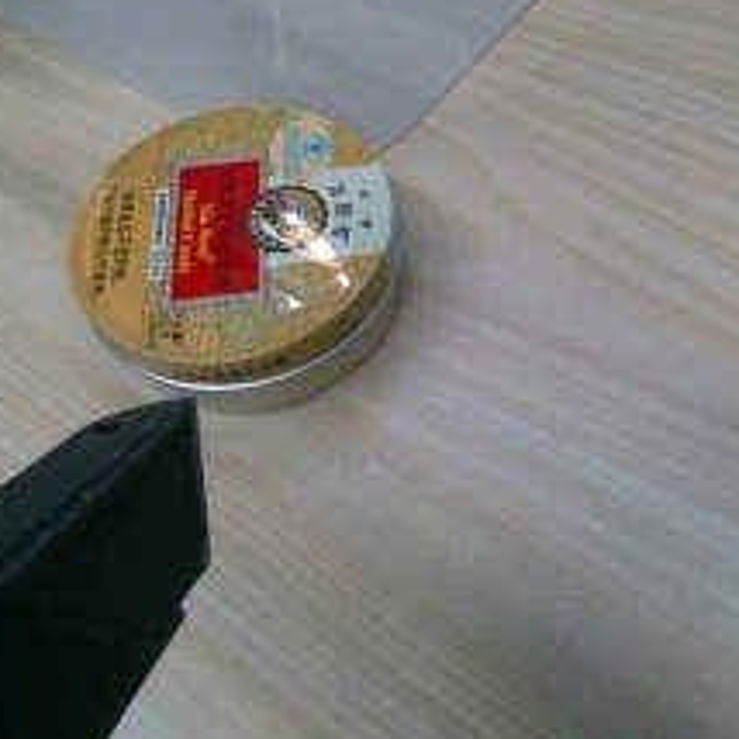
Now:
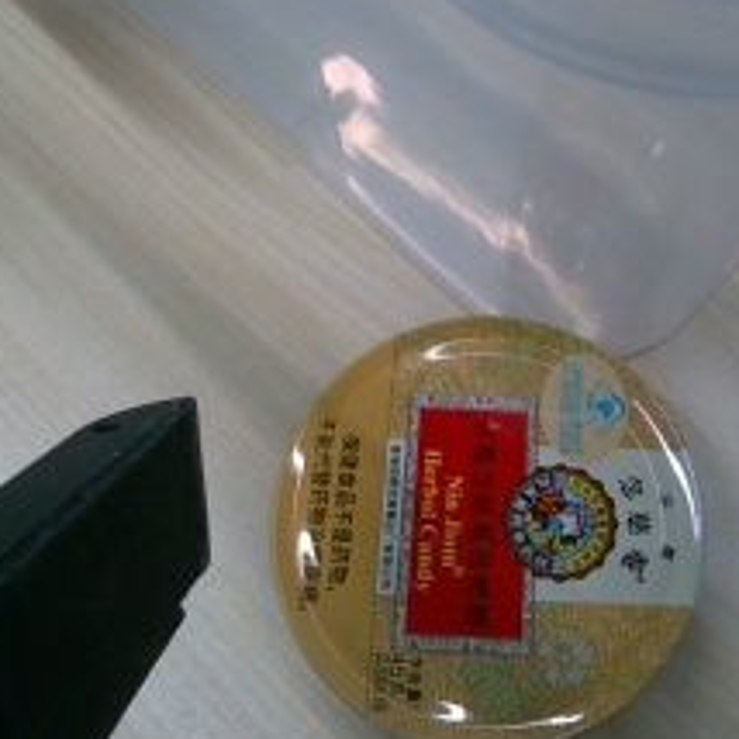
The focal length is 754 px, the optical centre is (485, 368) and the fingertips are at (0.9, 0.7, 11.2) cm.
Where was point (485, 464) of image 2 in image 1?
[228, 194]
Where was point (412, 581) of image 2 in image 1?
[175, 270]
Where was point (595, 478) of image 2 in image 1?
[311, 189]
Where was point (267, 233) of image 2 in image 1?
[84, 125]
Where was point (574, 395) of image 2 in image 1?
[294, 144]
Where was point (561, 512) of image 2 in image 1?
[286, 213]
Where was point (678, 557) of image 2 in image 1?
[374, 226]
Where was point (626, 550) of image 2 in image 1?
[335, 226]
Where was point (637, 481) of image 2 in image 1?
[341, 185]
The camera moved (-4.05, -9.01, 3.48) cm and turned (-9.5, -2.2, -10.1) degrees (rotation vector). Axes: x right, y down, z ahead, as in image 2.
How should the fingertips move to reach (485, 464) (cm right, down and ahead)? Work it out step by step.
In image 1: (228, 194)
Lens distortion: small
With the camera's turn undone = (228, 194) rotated by (9.5, 2.2, 10.1) degrees = (293, 16)
Shift in y = 16 − 464 = -448 px
Pixels from centre = 16 − 368 = -352 px
Depth = (focal length × move down − pixels from centre × move ahead) ÷ shift = (754 × (-9.01) − (-352) × 3.48) ÷ (-448) = (-6793.54 − (-1224.96)) ÷ (-448) = -5568.58 ÷ (-448) = 12.4 cm
Right of the camera = (x − centre x) × depth ÷ focal length = (485 − 485) × 12.4 ÷ 754 = 0.0 cm
Down from the camera = (y − centre y) × depth ÷ focal length = (464 − 368) × 12.4 ÷ 754 = 1.6 cm
Offset = (right, down, depth) − fingertips = (0.0, 1.6, 12.4) − (0.9, 0.7, 11.2) = (-0.9, 0.9, 1.2) cm
Between the fingers? maybe
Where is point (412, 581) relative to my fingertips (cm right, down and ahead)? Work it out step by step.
In image 1: (175, 270)
Lens distortion: small
With the camera's turn undone = (175, 270) rotated by (9.5, 2.2, 10.1) degrees = (230, 89)
Shift in y = 89 − 581 = -492 px
Pixels from centre = 89 − 368 = -279 px
Depth = (focal length × move down − pixels from centre × move ahead) ÷ shift = (754 × (-9.01) − (-279) × 3.48) ÷ (-492) = (-6793.54 − (-970.92)) ÷ (-492) = -5822.62 ÷ (-492) = 11.8 cm
Right of the camera = (x − centre x) × depth ÷ focal length = (412 − 485) × 11.8 ÷ 754 = -1.1 cm
Down from the camera = (y − centre y) × depth ÷ focal length = (581 − 368) × 11.8 ÷ 754 = 3.3 cm
Offset = (right, down, depth) − fingertips = (-1.1, 3.3, 11.8) − (0.9, 0.7, 11.2) = (-2.0, 2.6, 0.6) cm
Between the fingers? no
